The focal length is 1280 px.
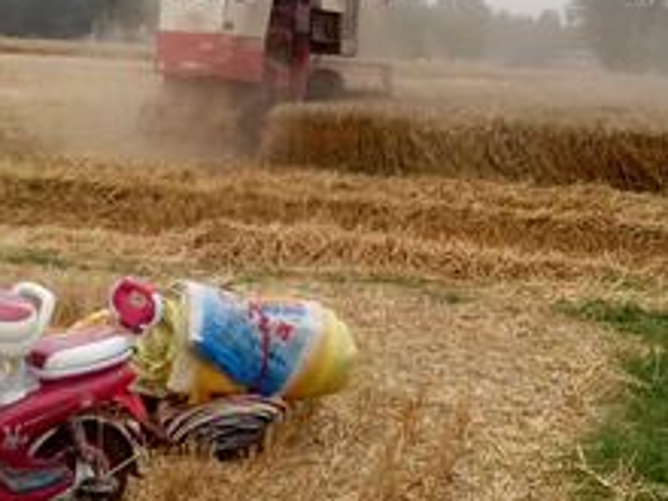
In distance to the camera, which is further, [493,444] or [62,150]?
[62,150]

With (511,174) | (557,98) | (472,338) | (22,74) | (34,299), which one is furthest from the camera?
(22,74)

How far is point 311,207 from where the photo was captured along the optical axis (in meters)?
13.0

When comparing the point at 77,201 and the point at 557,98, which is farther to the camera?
the point at 557,98

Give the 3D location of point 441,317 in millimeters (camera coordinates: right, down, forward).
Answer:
(761, 467, 9081)

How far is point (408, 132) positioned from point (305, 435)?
983 cm

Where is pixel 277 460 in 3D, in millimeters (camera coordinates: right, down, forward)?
(-250, 932, 5790)

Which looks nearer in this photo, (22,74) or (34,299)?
(34,299)

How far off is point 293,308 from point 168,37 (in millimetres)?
10812

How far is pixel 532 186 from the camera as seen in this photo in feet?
49.0

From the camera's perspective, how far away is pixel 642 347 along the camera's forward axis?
27.3 ft

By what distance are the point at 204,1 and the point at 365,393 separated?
10389 mm

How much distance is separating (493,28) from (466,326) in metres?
35.4

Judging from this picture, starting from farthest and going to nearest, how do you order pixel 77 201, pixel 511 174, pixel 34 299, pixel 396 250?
pixel 511 174 → pixel 77 201 → pixel 396 250 → pixel 34 299

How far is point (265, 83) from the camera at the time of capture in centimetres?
1683

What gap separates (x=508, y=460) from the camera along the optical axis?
5904 mm

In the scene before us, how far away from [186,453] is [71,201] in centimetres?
782

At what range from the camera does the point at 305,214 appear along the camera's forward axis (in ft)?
42.0

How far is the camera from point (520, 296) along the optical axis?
989cm

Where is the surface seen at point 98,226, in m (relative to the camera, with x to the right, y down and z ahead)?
(-2.25, -0.24, 12.36)

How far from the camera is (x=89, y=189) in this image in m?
13.5

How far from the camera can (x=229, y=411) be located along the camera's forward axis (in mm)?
5819

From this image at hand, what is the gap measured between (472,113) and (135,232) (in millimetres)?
5618
